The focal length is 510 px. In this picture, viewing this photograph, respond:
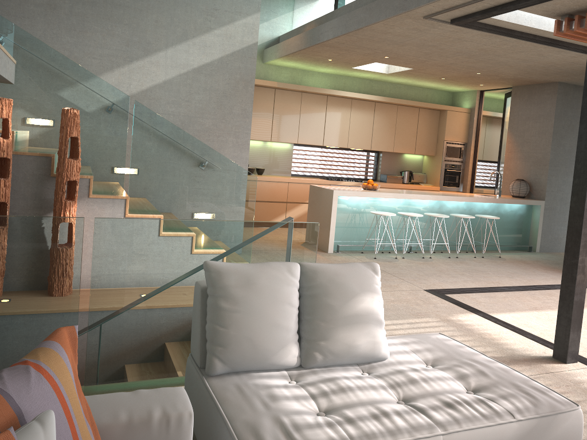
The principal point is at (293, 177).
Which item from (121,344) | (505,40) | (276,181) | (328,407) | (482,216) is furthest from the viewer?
(276,181)

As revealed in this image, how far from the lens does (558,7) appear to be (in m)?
4.71

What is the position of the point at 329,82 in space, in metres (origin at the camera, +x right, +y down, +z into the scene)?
(0.71, -1.86, 9.90)

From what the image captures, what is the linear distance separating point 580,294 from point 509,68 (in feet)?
16.2

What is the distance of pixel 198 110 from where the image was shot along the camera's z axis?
20.7 feet

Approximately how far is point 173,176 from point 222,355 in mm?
2933

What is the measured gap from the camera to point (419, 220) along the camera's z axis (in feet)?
26.1

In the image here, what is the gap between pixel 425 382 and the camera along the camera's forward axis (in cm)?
234

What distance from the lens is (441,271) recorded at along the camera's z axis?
260 inches

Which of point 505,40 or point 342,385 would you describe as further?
point 505,40

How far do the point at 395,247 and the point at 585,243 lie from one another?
4155 mm

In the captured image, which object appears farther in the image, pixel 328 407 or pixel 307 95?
pixel 307 95

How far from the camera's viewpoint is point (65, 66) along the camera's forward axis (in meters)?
4.48

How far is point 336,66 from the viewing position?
8949 millimetres

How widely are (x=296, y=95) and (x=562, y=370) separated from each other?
655 centimetres

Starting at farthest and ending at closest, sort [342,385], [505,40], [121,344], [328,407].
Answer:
[505,40] > [121,344] > [342,385] > [328,407]

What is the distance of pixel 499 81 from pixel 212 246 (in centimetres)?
771

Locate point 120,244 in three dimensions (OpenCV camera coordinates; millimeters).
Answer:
(-939, 363, 2752)

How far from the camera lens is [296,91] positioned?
30.3 ft

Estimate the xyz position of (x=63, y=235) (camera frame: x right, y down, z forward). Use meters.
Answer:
(-1.19, 0.30, 2.64)

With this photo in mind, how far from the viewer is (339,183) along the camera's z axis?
9468 millimetres

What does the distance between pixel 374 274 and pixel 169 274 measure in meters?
1.15

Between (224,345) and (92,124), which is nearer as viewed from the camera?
(224,345)
